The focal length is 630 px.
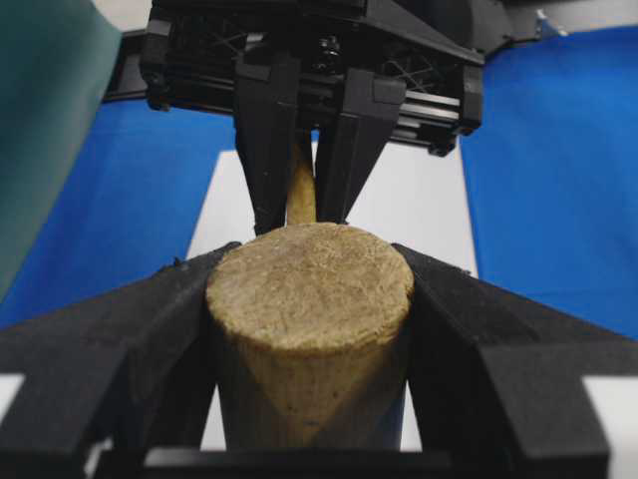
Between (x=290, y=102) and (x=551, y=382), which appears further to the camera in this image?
(x=290, y=102)

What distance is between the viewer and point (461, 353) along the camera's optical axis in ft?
0.334

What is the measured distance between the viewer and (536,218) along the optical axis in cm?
48.0

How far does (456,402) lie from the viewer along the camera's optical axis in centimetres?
10.9

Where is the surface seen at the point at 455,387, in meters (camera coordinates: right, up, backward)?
(0.025, -0.026, -0.109)

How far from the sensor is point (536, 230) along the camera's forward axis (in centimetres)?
47.0

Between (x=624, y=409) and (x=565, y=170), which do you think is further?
(x=565, y=170)

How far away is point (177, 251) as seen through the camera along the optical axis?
525mm

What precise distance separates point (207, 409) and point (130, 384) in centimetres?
4.8

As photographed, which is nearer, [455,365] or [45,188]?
[455,365]

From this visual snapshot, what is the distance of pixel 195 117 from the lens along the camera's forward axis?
2.230 ft

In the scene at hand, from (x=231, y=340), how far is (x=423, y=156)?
461 millimetres

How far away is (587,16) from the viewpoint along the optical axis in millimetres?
704

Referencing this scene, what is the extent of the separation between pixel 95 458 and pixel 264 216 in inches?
5.64

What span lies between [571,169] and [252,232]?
10.39 inches

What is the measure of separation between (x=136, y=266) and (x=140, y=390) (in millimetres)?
439

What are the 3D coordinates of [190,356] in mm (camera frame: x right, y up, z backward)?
(-24, -25, -131)

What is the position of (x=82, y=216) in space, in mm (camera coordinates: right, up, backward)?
(-209, 18, -585)

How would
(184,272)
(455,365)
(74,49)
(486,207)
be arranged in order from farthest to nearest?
1. (74,49)
2. (486,207)
3. (184,272)
4. (455,365)

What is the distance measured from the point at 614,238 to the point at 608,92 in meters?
0.192

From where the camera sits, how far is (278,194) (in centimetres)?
22.1

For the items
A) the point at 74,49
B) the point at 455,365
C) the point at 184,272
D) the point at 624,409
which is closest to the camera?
the point at 624,409

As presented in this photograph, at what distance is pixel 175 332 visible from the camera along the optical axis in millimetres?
112
